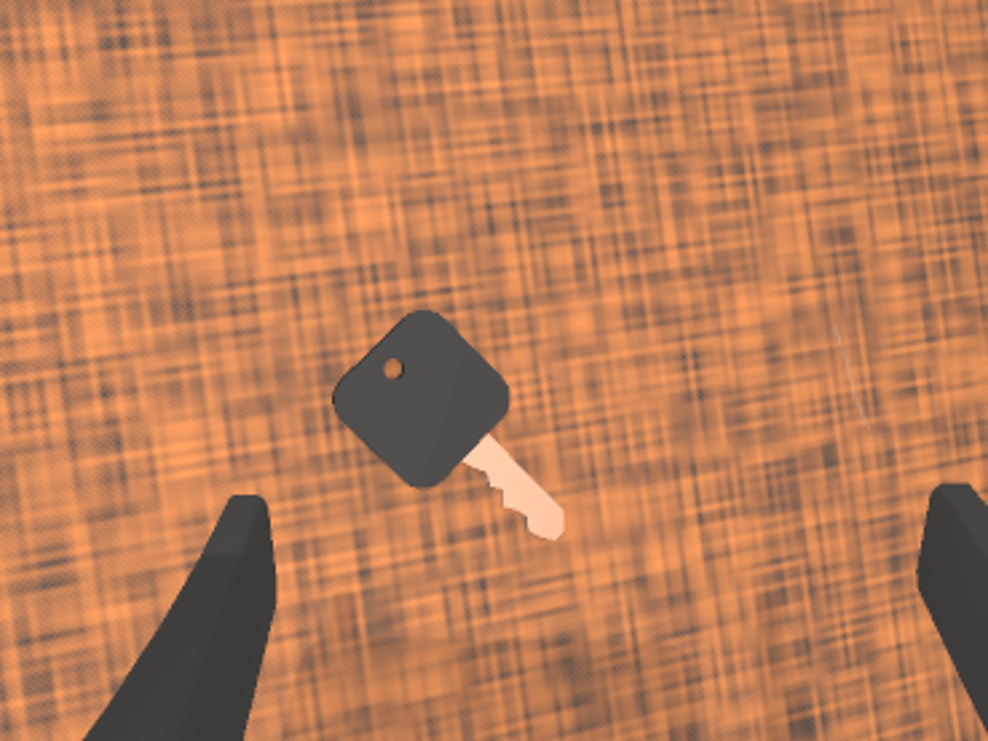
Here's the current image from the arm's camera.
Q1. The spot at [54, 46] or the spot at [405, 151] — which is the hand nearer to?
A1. That would be the spot at [405, 151].

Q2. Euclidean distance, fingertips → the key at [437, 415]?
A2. Distance is 10.0 cm.

